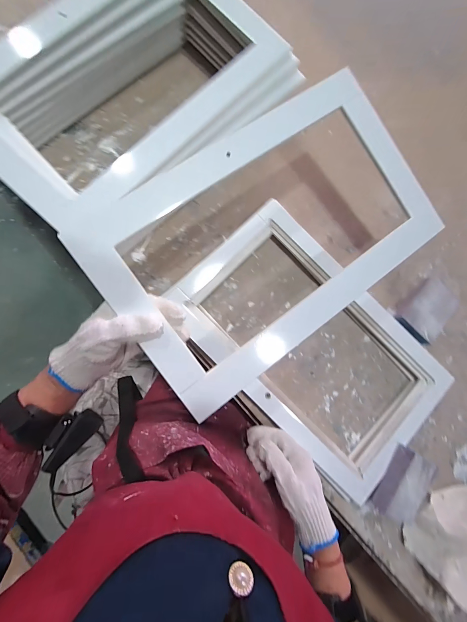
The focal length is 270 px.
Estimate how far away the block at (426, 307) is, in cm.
46.5
